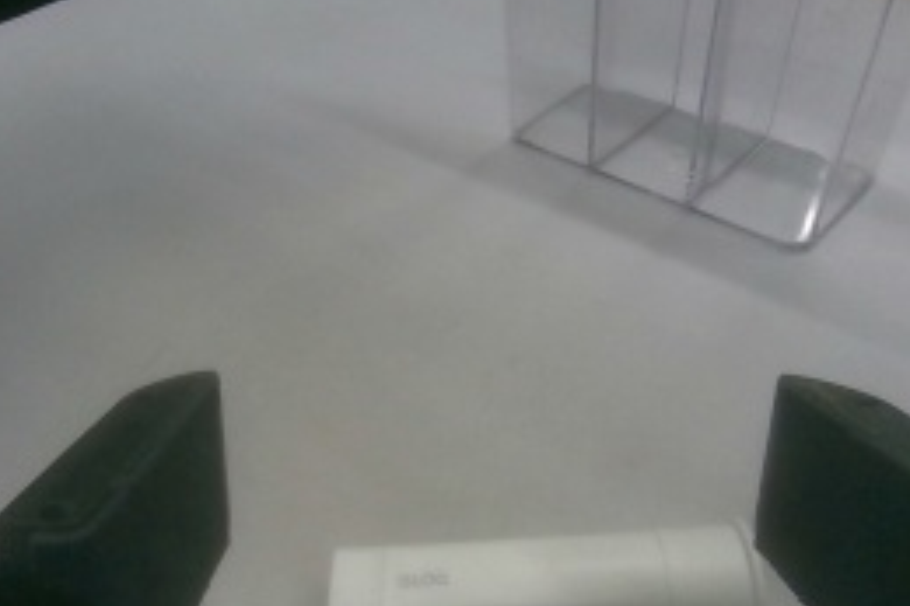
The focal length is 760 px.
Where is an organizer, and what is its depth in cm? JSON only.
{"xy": [733, 64], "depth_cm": 22.3}
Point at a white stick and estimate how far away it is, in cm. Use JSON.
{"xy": [540, 590], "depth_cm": 15.4}
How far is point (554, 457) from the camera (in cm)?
20.4
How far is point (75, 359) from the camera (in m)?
0.252
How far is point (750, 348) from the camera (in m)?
0.223
